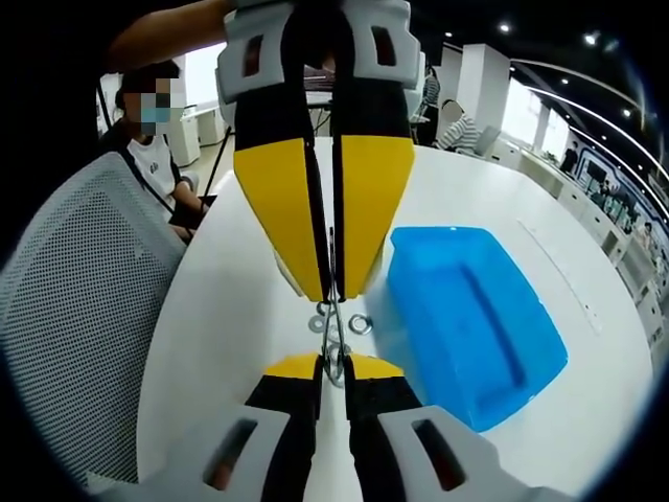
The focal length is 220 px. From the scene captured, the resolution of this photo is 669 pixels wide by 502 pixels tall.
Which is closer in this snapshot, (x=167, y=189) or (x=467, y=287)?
(x=467, y=287)

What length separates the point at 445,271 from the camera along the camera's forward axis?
218 millimetres

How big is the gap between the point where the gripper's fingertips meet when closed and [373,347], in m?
0.04

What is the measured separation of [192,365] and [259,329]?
65 millimetres

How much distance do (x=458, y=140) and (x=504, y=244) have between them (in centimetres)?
194.0

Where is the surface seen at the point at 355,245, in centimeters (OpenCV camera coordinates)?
(0.5, -0.3, 5.9)

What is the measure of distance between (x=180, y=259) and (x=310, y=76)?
900 millimetres

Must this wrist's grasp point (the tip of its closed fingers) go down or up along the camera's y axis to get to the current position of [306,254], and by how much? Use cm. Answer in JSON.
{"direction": "up", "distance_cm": 6.2}

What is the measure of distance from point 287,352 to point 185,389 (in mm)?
89

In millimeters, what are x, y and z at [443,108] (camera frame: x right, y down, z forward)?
(1080, -1480, 1664)

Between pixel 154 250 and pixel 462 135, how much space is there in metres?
2.27

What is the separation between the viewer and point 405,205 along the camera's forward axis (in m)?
0.33

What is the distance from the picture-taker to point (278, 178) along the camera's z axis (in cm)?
5.4

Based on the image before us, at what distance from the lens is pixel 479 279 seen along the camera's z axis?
0.20m

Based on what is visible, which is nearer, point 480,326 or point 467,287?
point 480,326

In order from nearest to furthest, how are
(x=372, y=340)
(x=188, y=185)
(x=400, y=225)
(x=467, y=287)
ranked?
1. (x=372, y=340)
2. (x=467, y=287)
3. (x=400, y=225)
4. (x=188, y=185)

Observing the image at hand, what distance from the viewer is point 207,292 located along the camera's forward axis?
0.599ft

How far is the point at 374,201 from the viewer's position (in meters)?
0.06

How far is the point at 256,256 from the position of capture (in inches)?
8.73

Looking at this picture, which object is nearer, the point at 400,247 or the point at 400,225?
the point at 400,247

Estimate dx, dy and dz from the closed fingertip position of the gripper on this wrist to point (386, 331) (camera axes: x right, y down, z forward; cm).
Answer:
(3.7, -0.1, 4.4)

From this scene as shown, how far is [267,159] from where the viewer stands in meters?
0.05

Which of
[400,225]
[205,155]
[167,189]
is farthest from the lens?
[205,155]

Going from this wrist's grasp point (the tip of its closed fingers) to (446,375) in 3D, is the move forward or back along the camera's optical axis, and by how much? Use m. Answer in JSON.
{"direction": "back", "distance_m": 0.019}

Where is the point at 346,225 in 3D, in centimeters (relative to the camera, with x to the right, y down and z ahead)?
(0.3, -0.8, 5.8)

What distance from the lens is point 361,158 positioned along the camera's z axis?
0.177 ft

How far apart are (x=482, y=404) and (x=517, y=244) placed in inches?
11.40
